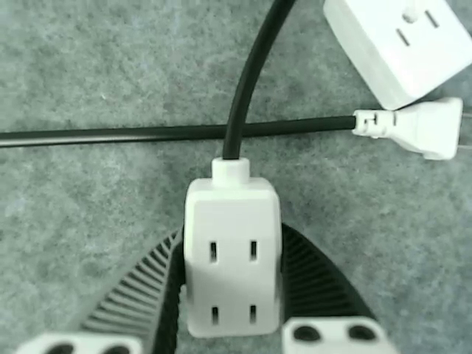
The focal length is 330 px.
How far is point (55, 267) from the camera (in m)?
0.126
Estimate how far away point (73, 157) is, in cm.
12.4
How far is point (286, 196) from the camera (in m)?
0.134
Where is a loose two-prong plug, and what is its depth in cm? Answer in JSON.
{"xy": [417, 129], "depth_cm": 12.6}
